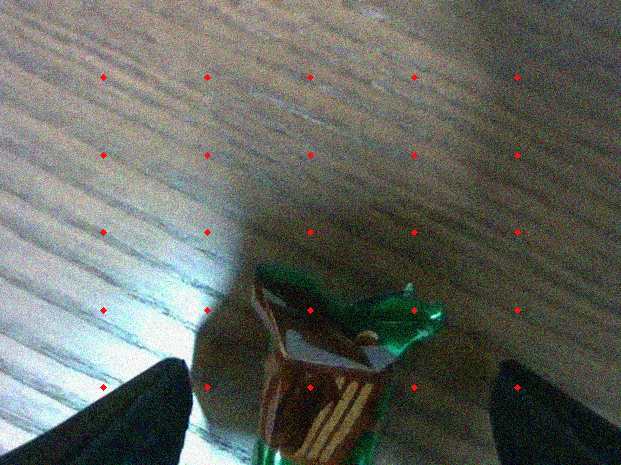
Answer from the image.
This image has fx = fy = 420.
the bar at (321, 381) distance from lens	7.8 centimetres
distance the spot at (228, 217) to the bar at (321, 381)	4.4 centimetres
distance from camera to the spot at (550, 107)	9.1 centimetres
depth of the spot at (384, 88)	9.5 centimetres
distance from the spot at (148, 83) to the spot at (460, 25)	7.3 centimetres
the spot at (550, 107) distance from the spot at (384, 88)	3.8 centimetres
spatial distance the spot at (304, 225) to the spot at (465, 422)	6.0 centimetres
